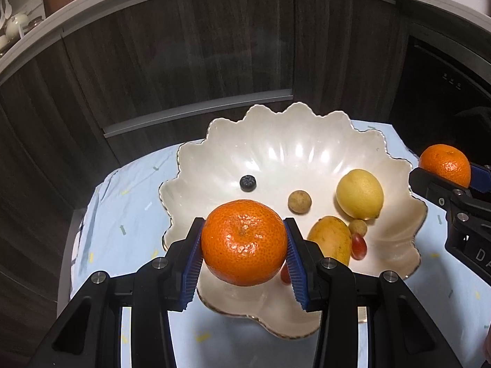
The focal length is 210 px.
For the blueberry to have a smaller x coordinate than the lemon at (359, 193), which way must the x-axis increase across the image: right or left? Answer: Right.
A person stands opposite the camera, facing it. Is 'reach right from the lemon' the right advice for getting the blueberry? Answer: Yes.
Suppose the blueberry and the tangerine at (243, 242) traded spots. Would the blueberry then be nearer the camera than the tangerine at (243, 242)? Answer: Yes.
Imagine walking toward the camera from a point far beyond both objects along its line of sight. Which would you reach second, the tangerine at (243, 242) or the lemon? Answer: The tangerine.
